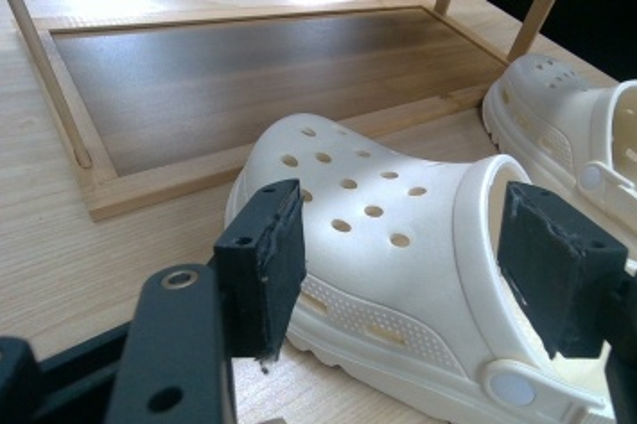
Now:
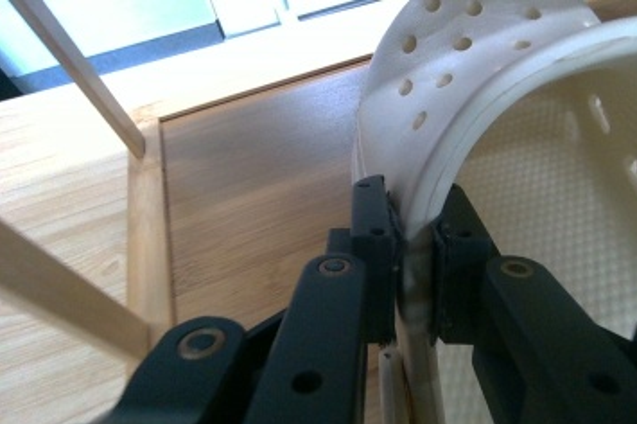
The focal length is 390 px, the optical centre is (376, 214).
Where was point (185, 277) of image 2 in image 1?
[105, 129]
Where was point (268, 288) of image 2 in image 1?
[175, 136]
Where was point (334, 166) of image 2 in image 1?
[215, 79]
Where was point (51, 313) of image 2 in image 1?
[48, 90]
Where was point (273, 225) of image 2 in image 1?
[173, 106]
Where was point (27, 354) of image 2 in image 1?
out of view
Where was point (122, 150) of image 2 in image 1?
[9, 49]
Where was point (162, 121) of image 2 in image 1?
[52, 33]
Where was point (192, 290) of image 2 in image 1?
[114, 135]
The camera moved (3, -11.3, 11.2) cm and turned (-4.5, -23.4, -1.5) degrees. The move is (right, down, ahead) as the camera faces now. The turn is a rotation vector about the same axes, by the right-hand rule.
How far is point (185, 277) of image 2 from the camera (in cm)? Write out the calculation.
In image 1: (105, 129)
Lens distortion: small
Corrected for the turn = (105, 129) rotated by (4.5, 23.4, 1.5) degrees = (297, 109)
Parallax in y = 109 - 277 = -168 px
Pixels from centre = 109 - 214 = -105 px
Depth = (focal length * move down - pixels from centre * move ahead) / parallax = (390 * (-11.3) - (-105) * 11.2) / (-168) = (-4407 - (-1176)) / (-168) = -3231 / (-168) = 19.2 cm
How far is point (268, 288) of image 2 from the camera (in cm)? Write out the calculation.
In image 1: (175, 136)
Lens distortion: small
Corrected for the turn = (175, 136) rotated by (4.5, 23.4, 1.5) degrees = (350, 111)
Parallax in y = 111 - 288 = -177 px
Pixels from centre = 111 - 214 = -103 px
Depth = (focal length * move down - pixels from centre * move ahead) / parallax = (390 * (-11.3) - (-103) * 11.2) / (-177) = (-4407 - (-1153.6)) / (-177) = -3253.4 / (-177) = 18.4 cm
